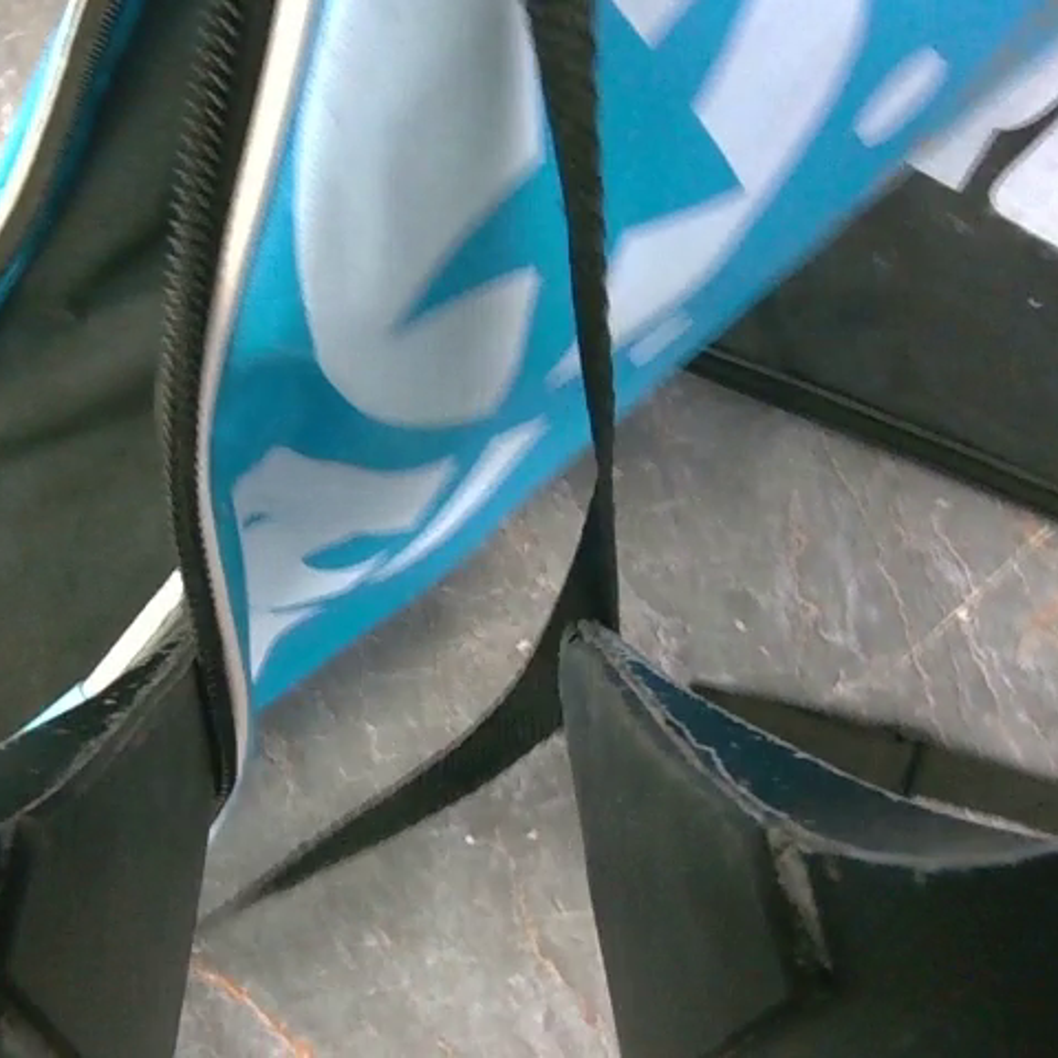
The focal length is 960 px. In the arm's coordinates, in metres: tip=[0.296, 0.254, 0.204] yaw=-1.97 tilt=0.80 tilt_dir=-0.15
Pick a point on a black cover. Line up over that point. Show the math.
Black cover: at (964, 336)
Going straight down, the gripper lands at: (535, 516)
Error right in the picture: about 0.130 m
Error up in the picture: about 0.060 m
Picture right, in the arm's axes = (cos(yaw), sin(yaw)) = (cos(-1.97), sin(-1.97)) = (-0.389, -0.921)
Picture up, in the arm's axes = (-sin(yaw), cos(yaw)) = (0.921, -0.389)
Move = error right * picture right + error up * picture up = 0.130 * (-0.389, -0.921) + 0.060 * (0.921, -0.389) = (0.005, -0.143) m
New position = tip + move = (0.296, 0.254) + (0.005, -0.143) = (0.301, 0.111) m
Length of the move = sqrt(0.005^2 + (-0.143)^2) = 0.143 m
Lined up before the move (within 0.02 m)? 0.143 >= 0.02, so no
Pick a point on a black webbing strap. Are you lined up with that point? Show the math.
Black webbing strap: at (516, 726)
Going straight down, the gripper lands at: (535, 516)
Error right in the picture: about -0.005 m
Error up in the picture: about -0.078 m
Picture right, in the arm's axes = (cos(yaw), sin(yaw)) = (cos(-1.97), sin(-1.97)) = (-0.389, -0.921)
Picture up, in the arm's axes = (-sin(yaw), cos(yaw)) = (0.921, -0.389)
Move = error right * picture right + error up * picture up = -0.005 * (-0.389, -0.921) + (-0.078) * (0.921, -0.389) = (-0.070, 0.035) m
New position = tip + move = (0.296, 0.254) + (-0.070, 0.035) = (0.226, 0.289) m
Length of the move = sqrt((-0.070)^2 + 0.035^2) = 0.078 m
Lined up (within 0.02 m)? 0.078 >= 0.02, so no
